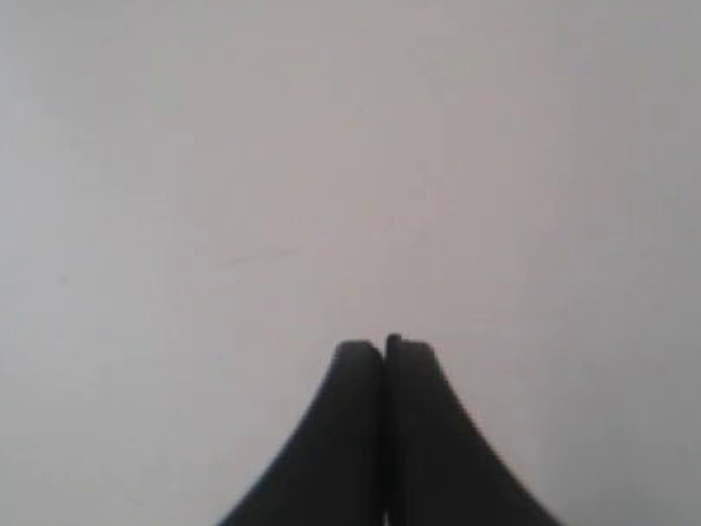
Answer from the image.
<question>I want to know how far the spot at (90,493) is from the camera.</question>
<answer>Somewhere near 23 cm.</answer>
<question>What is the depth value of the white table at pixel (168,111)?</question>
<answer>Close to 33 cm.</answer>
<question>Range to the spot at (51,168)?</question>
<answer>32 cm or so.</answer>
<question>What distance is the spot at (471,367) from the camera at?</question>
<answer>Approximately 24 cm.</answer>
<question>Which is closer: the spot at (196,307), the spot at (405,37)?</question>
<answer>The spot at (196,307), by the look of it.</answer>
<question>i need the depth for the spot at (570,189)</question>
<answer>It's roughly 28 cm from the lens.</answer>
<question>At what distance from the camera does the spot at (468,128) appear?</question>
<answer>That's 30 cm.</answer>
<question>Straight-line distance, the spot at (468,128) to the white table at pixel (168,111)?</question>
<answer>That's roughly 12 cm.</answer>
